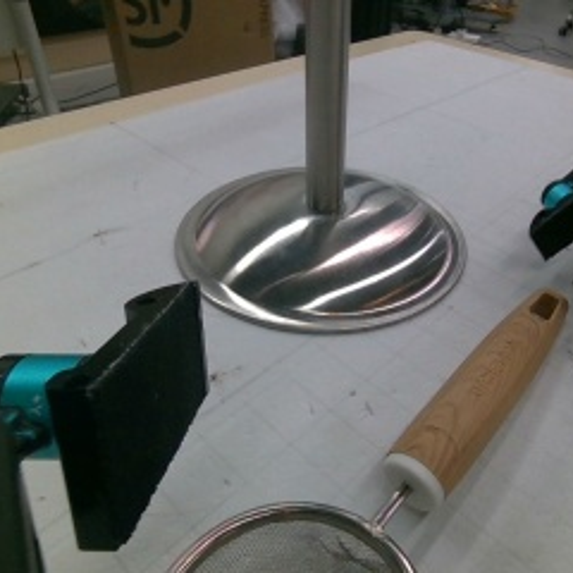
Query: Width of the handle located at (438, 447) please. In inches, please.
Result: Around 0.8in, I'd say.
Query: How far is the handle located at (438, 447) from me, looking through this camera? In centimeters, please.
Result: It's about 15.5cm away.
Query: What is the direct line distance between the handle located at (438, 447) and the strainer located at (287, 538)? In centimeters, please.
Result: About 5.1cm apart.
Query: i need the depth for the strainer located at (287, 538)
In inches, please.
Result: The strainer located at (287, 538) sits about 5.8in away.
